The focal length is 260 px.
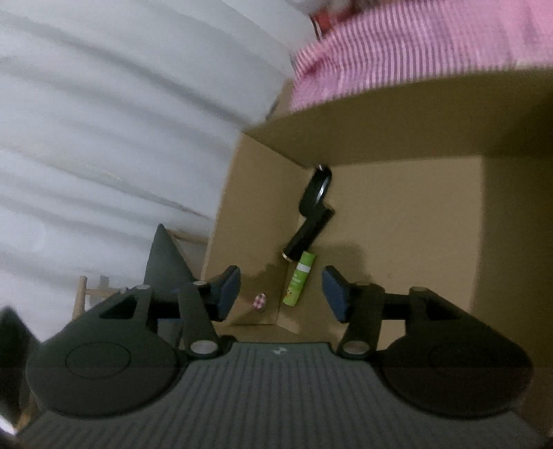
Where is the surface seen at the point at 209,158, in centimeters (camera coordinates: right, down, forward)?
(-33.9, -27.5, 115.9)

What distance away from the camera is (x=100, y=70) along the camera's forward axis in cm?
73.9

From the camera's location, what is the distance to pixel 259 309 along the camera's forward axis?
0.932 ft

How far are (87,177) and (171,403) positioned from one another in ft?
3.491

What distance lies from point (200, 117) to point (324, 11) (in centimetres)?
85.3

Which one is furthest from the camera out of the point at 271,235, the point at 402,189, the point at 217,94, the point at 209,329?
the point at 217,94

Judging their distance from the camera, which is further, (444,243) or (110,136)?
(110,136)

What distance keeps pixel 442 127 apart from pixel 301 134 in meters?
0.138

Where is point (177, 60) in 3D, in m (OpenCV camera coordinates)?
(-0.477, -0.716, 0.952)

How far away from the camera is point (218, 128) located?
3.828 ft

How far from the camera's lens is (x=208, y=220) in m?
1.169

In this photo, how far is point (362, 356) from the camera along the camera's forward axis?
55 mm

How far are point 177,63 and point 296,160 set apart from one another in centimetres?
103.3

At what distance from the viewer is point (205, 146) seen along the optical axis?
44.95 inches

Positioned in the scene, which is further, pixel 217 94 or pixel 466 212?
pixel 217 94

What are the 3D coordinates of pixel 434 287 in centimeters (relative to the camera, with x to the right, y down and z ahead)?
(13.0, 6.0, 18.5)

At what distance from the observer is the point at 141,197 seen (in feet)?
3.144

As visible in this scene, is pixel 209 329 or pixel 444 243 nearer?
pixel 209 329

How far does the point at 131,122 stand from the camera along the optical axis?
35.18 inches

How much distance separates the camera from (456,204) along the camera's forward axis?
18.7 cm

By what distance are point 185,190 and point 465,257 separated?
1096 millimetres

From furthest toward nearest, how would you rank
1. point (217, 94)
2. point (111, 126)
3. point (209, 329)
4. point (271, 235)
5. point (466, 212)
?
1. point (217, 94)
2. point (111, 126)
3. point (271, 235)
4. point (466, 212)
5. point (209, 329)

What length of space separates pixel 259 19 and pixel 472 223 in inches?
55.39
